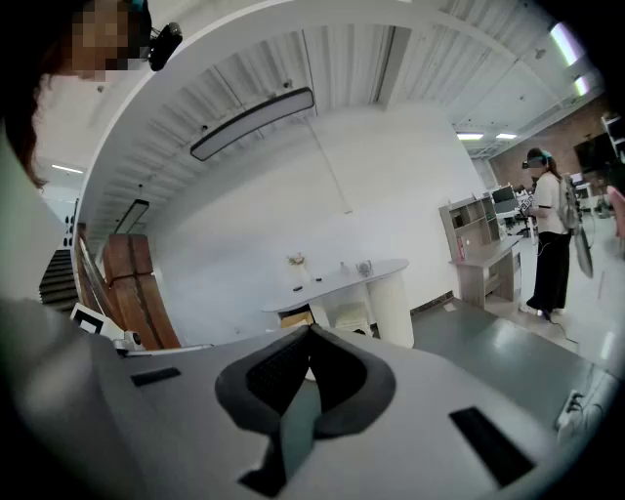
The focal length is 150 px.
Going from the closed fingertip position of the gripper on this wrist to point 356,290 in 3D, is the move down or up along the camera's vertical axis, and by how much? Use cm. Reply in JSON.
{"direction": "down", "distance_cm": 32.2}

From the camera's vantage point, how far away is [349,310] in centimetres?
127.7

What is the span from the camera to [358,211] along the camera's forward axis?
1417mm

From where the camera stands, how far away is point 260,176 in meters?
1.538

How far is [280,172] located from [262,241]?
0.800 meters

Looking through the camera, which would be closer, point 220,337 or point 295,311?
point 295,311

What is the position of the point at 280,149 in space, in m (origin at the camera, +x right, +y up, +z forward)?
(-0.354, 1.201, 1.496)

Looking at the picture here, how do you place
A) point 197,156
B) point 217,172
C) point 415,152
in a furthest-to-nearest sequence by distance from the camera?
point 217,172 → point 415,152 → point 197,156

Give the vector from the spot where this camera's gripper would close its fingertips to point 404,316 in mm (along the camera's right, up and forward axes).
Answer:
(715, -430, 855)

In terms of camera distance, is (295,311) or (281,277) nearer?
(295,311)

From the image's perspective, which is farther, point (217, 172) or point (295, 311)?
point (217, 172)

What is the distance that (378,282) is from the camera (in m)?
0.993

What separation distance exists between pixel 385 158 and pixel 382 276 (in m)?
1.319

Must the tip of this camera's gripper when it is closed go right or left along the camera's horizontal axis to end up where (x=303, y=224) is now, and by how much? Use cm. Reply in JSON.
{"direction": "left", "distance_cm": 7.5}

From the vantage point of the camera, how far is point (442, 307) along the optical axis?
49.36 inches

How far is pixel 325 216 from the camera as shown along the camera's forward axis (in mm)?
1463

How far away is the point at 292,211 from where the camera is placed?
1505mm

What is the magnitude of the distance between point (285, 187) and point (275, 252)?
71.6 cm

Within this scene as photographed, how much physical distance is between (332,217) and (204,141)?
4.510 feet

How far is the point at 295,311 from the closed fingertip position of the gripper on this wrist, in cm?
106.9

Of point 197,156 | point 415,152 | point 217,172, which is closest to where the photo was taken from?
point 197,156

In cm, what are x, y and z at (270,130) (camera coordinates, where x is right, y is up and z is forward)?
(-50.1, 149.4, 145.9)

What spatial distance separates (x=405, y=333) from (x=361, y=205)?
122.1cm

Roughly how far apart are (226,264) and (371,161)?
2026mm

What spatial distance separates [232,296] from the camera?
64.63 inches

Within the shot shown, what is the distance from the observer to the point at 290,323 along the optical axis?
3.342ft

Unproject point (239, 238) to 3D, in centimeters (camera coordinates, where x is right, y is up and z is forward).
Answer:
(-82.1, 16.6, 159.7)
